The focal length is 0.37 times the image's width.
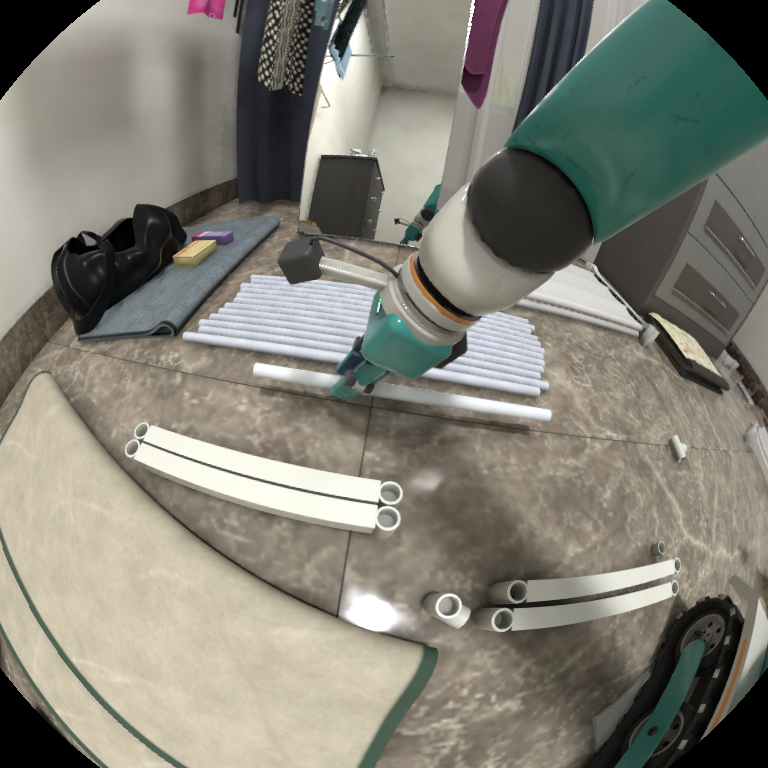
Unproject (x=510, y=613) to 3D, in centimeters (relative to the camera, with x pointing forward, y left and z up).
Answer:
(17.4, -10.8, -19.6)

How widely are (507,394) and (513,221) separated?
0.328 metres

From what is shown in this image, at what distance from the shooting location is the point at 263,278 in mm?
508

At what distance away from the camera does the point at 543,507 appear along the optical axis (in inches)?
11.16

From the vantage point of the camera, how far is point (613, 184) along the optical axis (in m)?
0.067

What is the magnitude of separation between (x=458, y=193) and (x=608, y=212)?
8.1cm

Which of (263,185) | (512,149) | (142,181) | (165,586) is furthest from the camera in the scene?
(263,185)

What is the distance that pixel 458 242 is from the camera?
136 millimetres

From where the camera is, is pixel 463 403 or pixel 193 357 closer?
pixel 463 403

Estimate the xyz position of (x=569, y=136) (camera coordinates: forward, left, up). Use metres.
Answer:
(0.065, -0.072, 0.096)

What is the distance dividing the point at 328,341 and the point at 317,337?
0.69 inches

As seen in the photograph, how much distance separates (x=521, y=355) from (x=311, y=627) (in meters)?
0.462

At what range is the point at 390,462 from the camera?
0.307 meters

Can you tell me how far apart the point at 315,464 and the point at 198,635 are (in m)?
0.217

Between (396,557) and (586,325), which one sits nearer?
(396,557)

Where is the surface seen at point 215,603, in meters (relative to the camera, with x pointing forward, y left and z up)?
(0.155, 0.136, -0.177)

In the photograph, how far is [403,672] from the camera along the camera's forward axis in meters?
0.140

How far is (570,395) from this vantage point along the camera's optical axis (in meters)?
0.416

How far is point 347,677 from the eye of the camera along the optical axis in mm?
136

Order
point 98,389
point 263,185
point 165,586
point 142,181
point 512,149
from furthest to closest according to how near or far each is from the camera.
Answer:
1. point 263,185
2. point 142,181
3. point 98,389
4. point 165,586
5. point 512,149

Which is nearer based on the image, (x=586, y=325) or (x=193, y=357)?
(x=193, y=357)

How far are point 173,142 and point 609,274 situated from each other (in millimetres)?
1769

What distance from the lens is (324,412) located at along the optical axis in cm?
34.0
